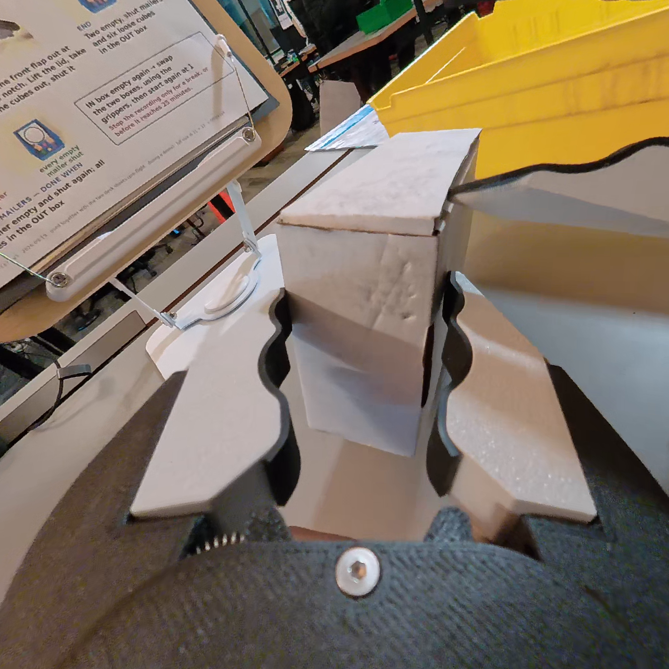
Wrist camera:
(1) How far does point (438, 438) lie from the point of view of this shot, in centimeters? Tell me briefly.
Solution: Looking through the camera, point (438, 438) is about 7.5 cm away.
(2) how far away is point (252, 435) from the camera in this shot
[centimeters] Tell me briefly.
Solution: The depth of point (252, 435) is 7.7 cm.
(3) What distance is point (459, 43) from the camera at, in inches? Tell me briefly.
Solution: The camera is separated from point (459, 43) by 16.1 in.
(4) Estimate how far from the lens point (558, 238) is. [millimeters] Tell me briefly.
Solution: In this image, the depth of point (558, 238) is roughly 251 mm.
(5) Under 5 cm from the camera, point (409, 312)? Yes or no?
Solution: No
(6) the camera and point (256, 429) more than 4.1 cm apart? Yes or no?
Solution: Yes
